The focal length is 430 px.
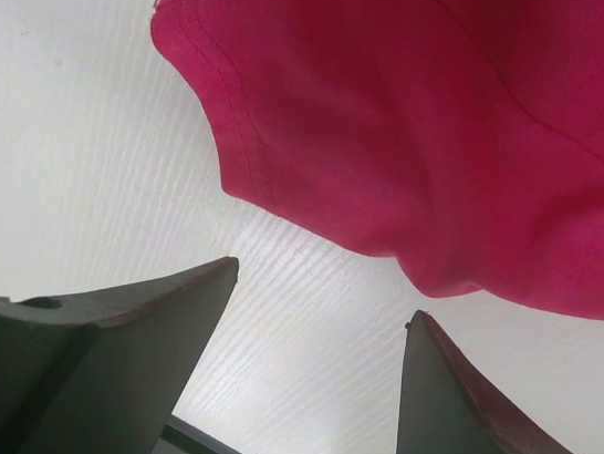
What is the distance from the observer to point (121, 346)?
3.17 inches

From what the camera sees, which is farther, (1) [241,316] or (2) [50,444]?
(1) [241,316]

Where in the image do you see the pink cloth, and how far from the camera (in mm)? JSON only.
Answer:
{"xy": [444, 114], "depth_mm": 145}

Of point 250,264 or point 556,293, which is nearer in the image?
point 556,293

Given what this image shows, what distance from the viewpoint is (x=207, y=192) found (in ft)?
0.667

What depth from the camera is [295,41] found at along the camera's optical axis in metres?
0.141

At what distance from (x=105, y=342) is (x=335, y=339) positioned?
0.649 feet

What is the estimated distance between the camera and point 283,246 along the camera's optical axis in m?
0.214

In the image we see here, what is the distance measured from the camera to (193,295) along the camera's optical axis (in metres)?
0.113

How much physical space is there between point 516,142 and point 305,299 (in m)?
0.138

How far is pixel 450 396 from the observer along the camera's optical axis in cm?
8.7

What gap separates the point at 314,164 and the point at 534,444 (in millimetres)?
125

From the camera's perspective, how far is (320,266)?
0.221 m

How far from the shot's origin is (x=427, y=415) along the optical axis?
10.0cm

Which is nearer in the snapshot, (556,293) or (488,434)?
(488,434)

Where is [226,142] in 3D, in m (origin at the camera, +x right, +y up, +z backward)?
(-0.031, 0.036, -0.181)

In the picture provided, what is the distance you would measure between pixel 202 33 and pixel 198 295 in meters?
0.091

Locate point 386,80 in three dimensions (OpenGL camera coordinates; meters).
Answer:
(0.030, 0.052, -0.145)
